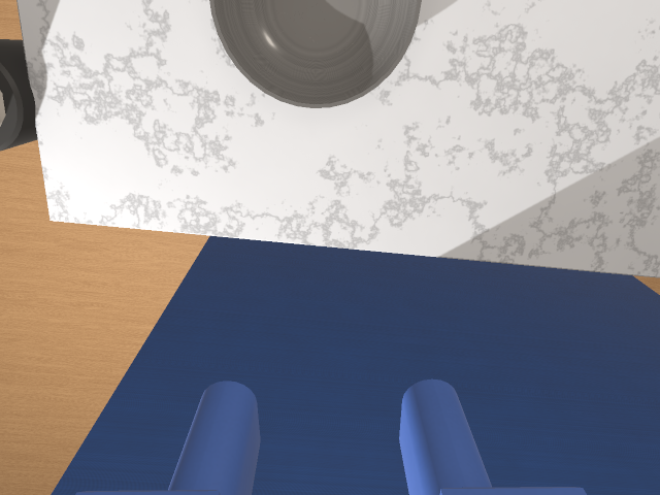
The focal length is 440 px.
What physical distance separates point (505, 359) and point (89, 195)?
723 mm

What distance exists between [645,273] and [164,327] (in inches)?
27.96

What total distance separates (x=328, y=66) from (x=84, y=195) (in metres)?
0.251

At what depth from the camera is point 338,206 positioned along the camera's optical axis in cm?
41.6

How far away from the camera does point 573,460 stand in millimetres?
612

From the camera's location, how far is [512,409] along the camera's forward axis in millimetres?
691

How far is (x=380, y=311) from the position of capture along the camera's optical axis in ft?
3.006

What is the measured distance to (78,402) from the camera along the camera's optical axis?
1.695 meters

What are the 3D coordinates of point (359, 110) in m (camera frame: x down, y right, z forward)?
(-0.118, 0.025, 0.382)

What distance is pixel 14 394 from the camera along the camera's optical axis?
1674 mm

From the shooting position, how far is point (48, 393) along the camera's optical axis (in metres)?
1.675

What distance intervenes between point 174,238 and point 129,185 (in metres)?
1.073

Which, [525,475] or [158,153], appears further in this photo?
[525,475]

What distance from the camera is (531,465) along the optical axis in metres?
0.596

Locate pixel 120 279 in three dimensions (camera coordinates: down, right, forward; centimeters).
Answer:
(10.9, -70.4, 148.6)

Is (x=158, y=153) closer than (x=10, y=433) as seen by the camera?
Yes
